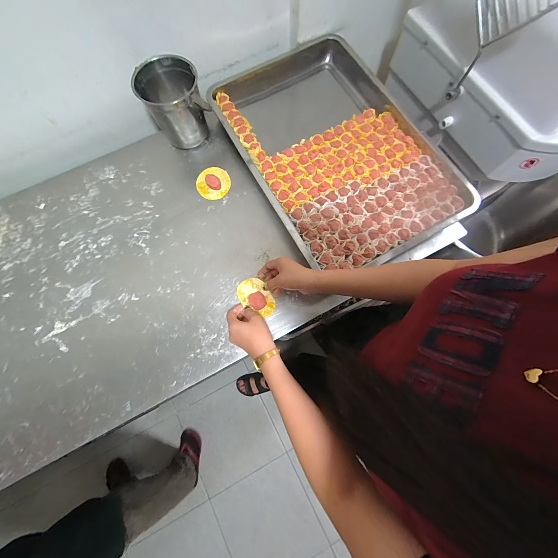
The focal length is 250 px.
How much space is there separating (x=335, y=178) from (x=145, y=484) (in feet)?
3.804

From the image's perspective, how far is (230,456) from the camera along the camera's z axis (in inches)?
45.71

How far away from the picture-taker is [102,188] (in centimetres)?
60.0

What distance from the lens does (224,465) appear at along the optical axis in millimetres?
1146

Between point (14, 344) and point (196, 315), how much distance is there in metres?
0.383

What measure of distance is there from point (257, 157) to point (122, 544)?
3.612 feet

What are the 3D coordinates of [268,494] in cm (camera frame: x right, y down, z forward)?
(-5.0, 98.7, 112.5)

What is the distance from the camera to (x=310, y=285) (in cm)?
43.8

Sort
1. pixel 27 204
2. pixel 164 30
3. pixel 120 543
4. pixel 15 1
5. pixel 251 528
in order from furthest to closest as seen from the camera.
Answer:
pixel 251 528 > pixel 120 543 > pixel 27 204 > pixel 164 30 > pixel 15 1

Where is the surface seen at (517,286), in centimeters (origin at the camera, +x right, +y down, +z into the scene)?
(18.2, 0.6, 18.8)

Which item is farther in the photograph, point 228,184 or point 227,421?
point 227,421

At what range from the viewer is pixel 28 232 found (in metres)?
0.569

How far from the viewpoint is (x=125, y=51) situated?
50.9 centimetres

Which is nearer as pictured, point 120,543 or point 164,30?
point 164,30

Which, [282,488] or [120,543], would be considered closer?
[120,543]

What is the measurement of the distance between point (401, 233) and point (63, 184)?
0.809 m

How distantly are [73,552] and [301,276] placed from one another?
89.4 cm

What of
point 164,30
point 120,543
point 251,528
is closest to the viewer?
point 164,30

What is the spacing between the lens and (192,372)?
1.607ft

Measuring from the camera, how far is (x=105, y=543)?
2.176 ft

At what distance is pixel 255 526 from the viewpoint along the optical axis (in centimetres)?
108.5

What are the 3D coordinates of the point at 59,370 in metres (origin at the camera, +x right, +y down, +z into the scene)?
(-0.439, 0.182, 0.492)

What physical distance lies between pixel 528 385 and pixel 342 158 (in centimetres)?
54.6
